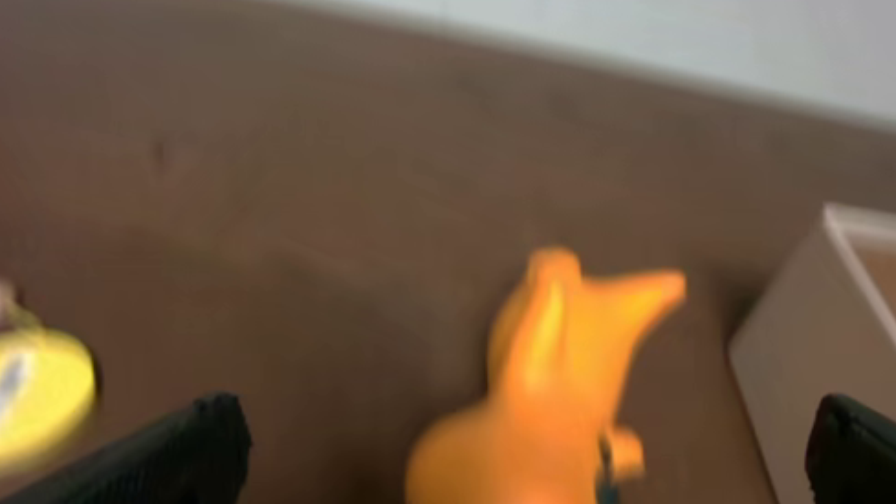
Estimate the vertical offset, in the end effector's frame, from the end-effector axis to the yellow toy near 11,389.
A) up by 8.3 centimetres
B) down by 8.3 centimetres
B
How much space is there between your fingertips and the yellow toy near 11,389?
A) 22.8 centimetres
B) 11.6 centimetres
A
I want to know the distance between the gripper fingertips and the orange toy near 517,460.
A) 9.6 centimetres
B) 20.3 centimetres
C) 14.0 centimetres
A
